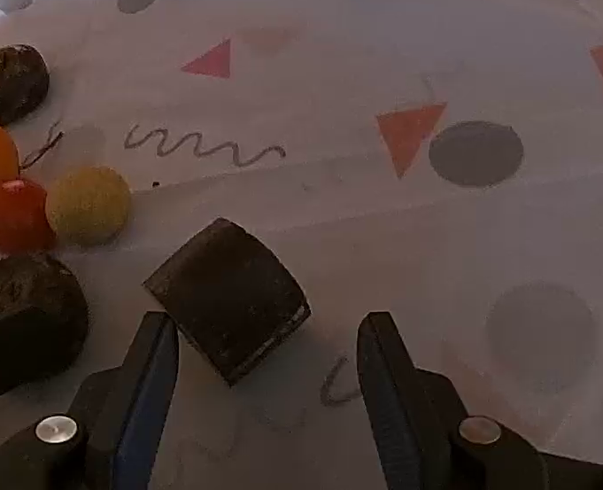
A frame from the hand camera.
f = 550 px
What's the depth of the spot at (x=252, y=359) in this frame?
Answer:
Around 13.1 centimetres.
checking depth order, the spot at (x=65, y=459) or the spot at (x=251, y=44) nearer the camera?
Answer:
Should be the spot at (x=65, y=459).
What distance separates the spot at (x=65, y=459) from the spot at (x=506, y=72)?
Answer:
Just about 18.3 centimetres.
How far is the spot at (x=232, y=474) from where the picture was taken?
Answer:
Somewhere near 12.6 centimetres.
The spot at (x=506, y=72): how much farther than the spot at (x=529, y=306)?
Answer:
4.8 centimetres behind.
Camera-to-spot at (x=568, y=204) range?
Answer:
The camera is 14.8 centimetres from the spot at (x=568, y=204).
